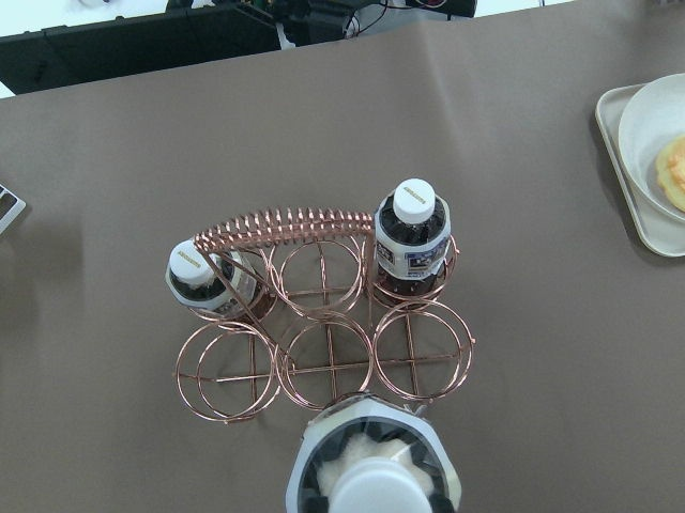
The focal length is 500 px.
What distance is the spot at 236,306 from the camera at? Maybe 43 centimetres.
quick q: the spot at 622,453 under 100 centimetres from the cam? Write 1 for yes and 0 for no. 1
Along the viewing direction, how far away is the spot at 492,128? The camera is 62 centimetres from the spot at 492,128.
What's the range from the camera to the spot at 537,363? Its depth is about 53 centimetres.
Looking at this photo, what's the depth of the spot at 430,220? Depth: 38 centimetres.
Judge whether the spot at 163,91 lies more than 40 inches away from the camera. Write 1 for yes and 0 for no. 0
